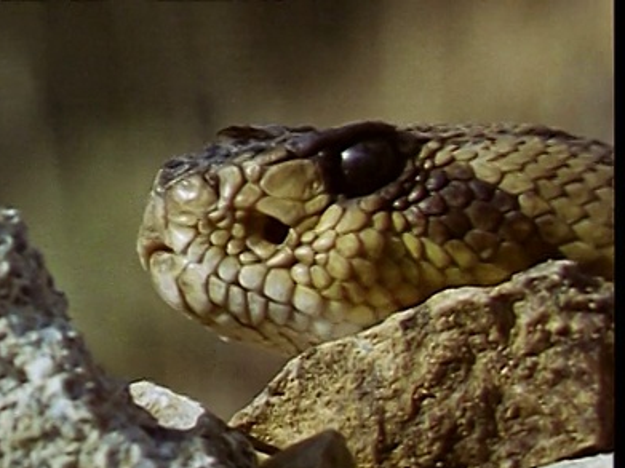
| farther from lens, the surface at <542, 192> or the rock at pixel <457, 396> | the surface at <542, 192> |
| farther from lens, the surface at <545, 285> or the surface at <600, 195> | the surface at <600, 195> |
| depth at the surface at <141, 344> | 8.9 inches |
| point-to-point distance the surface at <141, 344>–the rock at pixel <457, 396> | 3.1 inches |
